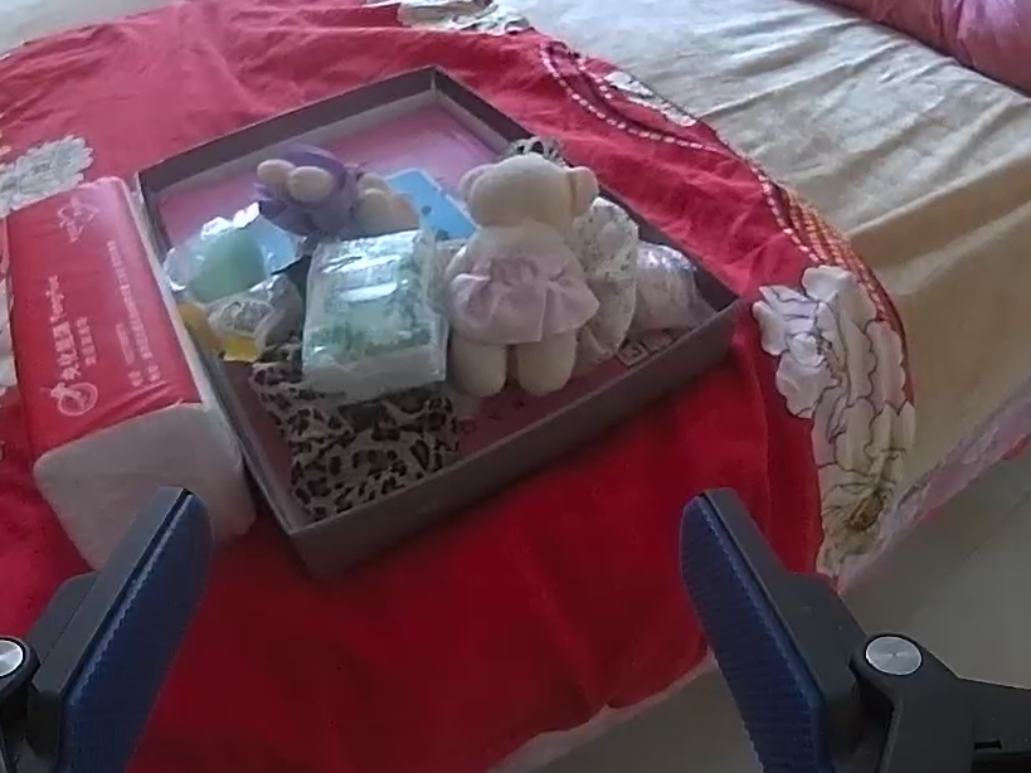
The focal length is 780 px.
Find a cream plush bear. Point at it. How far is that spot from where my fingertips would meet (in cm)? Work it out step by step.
Where the fingertips would meet: pixel (459, 508), depth ~ 12.9 cm
Cream plush bear: pixel (520, 297), depth ~ 31.0 cm
Forward = object depth - fingertip depth = 31.0 - 12.9 = 18.1 cm
Right of the fingertips ~ 2.6 cm
Down from the fingertips ~ -3.5 cm
Total distance = sqrt(forward**2 + right**2 + down**2) = sqrt(18.1**2 + 2.6**2 + (-3.5)**2) = 18.6 cm
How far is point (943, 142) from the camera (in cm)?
48.4
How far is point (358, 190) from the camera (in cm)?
37.7
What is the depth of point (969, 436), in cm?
42.2
